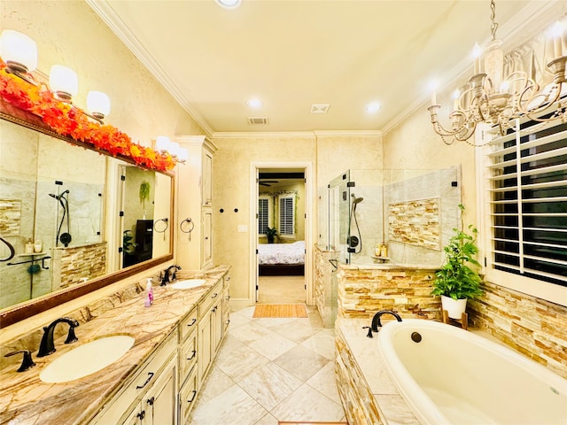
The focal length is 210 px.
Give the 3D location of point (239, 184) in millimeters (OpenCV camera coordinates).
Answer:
(-722, -459, 3504)

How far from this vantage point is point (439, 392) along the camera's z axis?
58.7 inches

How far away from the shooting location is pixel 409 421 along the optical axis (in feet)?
3.10

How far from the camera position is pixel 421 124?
250 centimetres

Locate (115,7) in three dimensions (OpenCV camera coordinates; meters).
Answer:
(-1.12, -1.37, 1.43)

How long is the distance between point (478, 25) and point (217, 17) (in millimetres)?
1865

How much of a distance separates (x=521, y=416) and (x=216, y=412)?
1.93 m

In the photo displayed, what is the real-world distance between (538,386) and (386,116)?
9.53ft

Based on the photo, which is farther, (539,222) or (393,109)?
(393,109)

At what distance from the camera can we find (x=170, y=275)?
2105 millimetres

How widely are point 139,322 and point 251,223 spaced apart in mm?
2301

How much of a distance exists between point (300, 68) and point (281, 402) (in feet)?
9.51

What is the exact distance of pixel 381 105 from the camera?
2.67 metres

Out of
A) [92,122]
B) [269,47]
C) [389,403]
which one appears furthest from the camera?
[269,47]

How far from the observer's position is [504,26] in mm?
1485

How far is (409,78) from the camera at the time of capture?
2137mm

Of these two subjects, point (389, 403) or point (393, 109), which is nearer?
point (389, 403)

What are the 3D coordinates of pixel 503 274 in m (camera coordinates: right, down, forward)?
(1.59, 0.45, 1.54)

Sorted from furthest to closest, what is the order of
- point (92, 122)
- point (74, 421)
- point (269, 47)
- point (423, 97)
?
point (423, 97) > point (269, 47) > point (92, 122) > point (74, 421)

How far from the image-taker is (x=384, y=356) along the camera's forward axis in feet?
4.29

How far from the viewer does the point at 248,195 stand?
3500 mm

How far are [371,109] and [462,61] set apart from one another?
99cm

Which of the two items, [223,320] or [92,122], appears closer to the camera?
[92,122]
